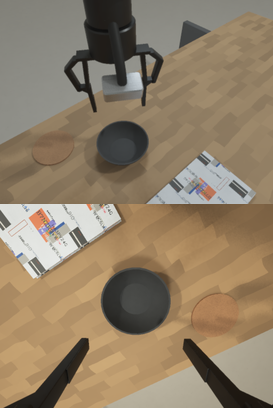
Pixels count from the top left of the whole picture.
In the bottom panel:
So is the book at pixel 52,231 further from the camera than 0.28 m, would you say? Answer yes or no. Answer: No.
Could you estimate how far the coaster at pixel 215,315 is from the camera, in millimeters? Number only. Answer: 246
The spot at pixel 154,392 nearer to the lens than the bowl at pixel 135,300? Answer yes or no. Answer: No.
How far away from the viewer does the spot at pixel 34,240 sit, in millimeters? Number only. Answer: 203
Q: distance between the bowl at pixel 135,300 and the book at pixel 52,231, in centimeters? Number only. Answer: 18.2
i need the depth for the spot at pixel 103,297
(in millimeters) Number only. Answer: 201
